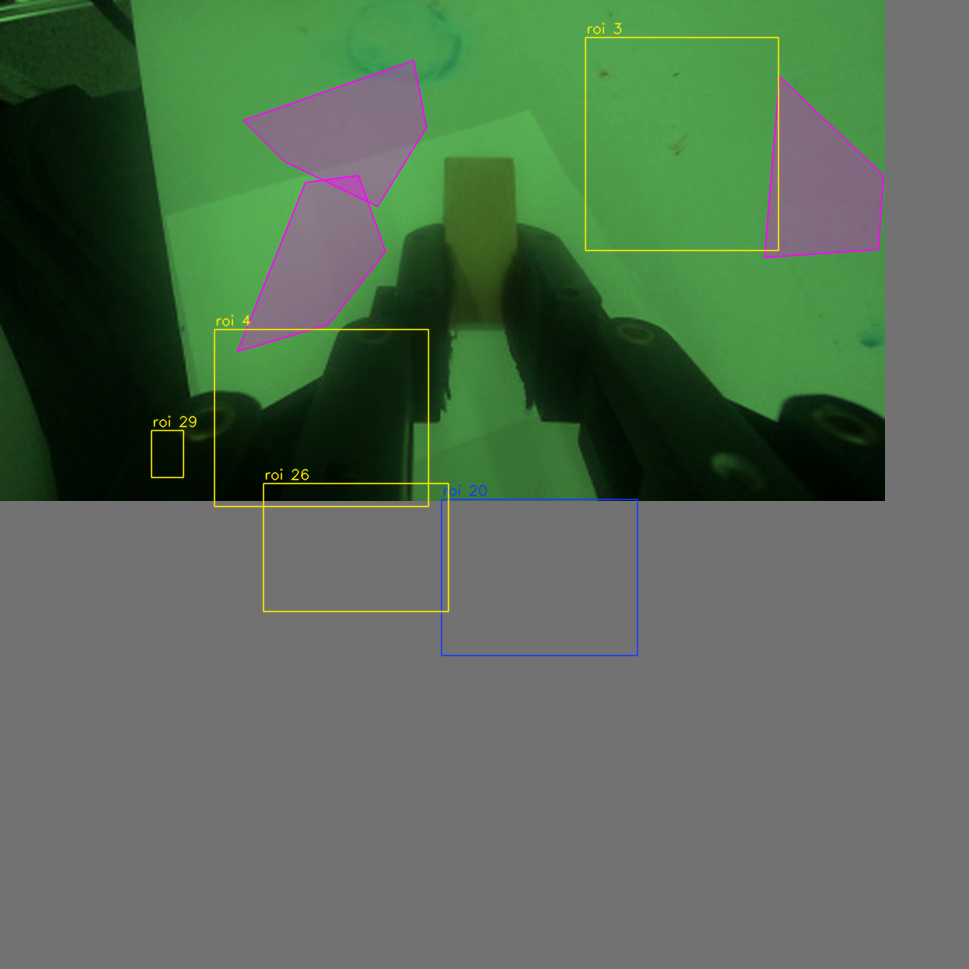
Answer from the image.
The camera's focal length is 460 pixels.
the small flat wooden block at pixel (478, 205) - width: 0.6 in.
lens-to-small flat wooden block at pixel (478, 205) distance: 3.8 in.
